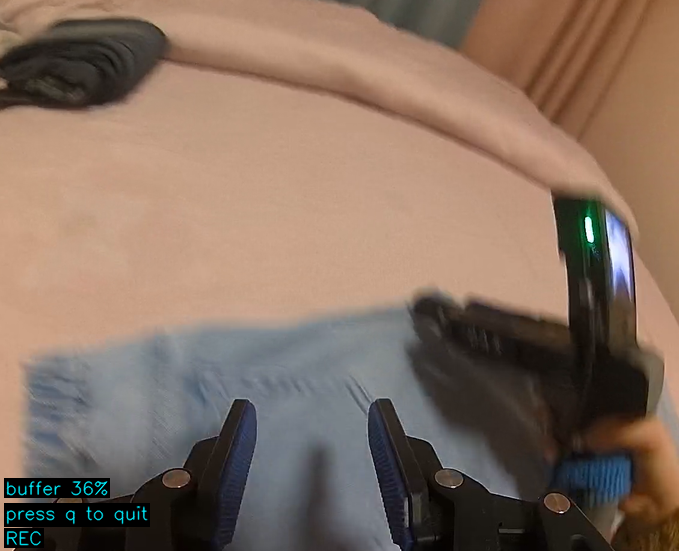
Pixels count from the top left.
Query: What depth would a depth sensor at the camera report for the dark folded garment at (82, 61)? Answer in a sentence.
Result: The depth is 298 mm.
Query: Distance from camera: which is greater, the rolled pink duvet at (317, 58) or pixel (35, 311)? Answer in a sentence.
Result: I'd go with the rolled pink duvet at (317, 58).
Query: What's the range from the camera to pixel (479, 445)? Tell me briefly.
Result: Roughly 215 mm.
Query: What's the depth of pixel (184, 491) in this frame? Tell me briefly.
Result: 62 mm, roughly.
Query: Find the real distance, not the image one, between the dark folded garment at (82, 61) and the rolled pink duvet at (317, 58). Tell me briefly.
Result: Close to 363 mm.
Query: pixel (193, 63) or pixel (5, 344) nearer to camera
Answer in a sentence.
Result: It looks like pixel (5, 344) is nearer.
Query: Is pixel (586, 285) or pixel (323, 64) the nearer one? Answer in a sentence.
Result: Pixel (586, 285) is closest.
